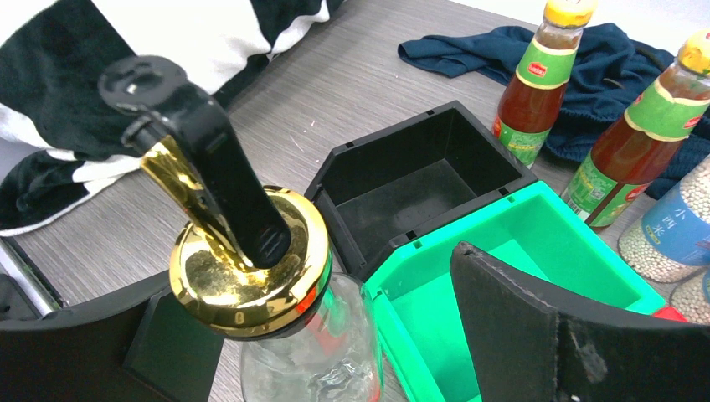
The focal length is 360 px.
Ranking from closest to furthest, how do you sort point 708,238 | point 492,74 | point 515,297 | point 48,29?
point 515,297, point 708,238, point 48,29, point 492,74

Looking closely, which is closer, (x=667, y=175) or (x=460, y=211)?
(x=460, y=211)

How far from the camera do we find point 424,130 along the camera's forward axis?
36.7cm

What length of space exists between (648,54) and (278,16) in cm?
46.6

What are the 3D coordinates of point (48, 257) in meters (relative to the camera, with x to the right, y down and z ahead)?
(-0.330, 0.057, 0.391)

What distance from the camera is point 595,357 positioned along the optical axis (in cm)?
6.2

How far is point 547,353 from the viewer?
0.254 ft

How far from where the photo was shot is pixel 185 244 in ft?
0.25

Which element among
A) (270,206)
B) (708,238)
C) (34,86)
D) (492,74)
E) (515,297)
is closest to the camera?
(270,206)

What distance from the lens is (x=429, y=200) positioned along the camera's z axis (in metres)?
0.39

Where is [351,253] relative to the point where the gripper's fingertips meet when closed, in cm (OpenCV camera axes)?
(0.4, 2.4, 17.2)

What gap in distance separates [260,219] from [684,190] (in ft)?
1.11

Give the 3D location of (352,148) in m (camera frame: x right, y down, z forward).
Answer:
(0.002, -0.054, 0.343)

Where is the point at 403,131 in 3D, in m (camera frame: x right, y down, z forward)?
(0.053, -0.072, 0.357)

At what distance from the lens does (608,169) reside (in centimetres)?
29.3

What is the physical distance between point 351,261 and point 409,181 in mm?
134

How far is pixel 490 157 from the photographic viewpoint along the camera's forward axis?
342 millimetres

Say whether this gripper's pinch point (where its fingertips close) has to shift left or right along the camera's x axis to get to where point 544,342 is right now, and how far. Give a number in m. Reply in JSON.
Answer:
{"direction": "right", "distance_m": 0.045}

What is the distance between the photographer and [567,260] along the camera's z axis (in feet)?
0.98

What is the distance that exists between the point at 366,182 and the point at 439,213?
0.277ft

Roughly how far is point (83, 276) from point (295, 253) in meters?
0.41

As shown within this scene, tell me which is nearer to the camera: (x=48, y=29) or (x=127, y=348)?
(x=127, y=348)

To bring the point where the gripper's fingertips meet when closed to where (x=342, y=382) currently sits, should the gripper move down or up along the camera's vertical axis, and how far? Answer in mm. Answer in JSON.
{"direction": "down", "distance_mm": 44}

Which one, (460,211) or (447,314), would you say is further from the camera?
(447,314)

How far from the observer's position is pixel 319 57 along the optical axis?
562 millimetres

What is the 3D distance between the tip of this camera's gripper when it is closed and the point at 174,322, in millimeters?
70

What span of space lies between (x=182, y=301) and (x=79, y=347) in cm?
1.7
